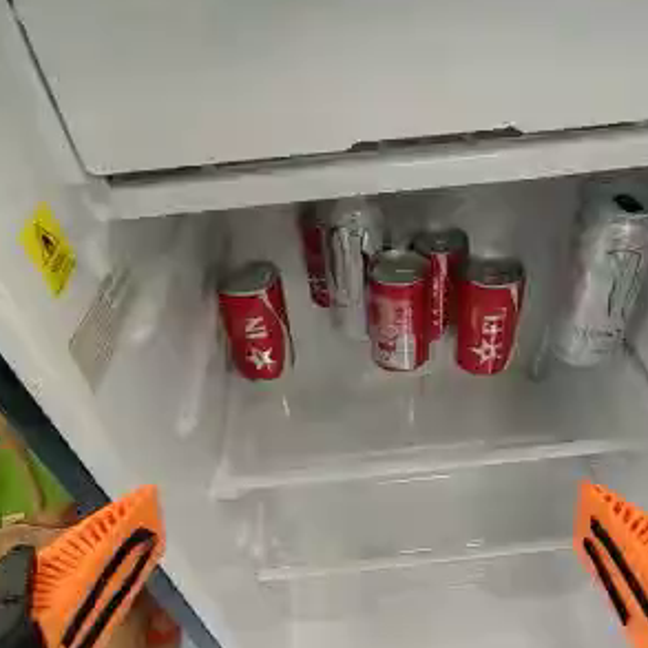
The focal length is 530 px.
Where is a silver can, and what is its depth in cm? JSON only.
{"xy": [615, 228], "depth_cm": 39.8}
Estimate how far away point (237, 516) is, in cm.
49.5
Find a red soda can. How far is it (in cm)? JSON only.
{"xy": [399, 273], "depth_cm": 45.3}
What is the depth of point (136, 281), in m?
0.315
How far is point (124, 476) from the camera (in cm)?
28.3
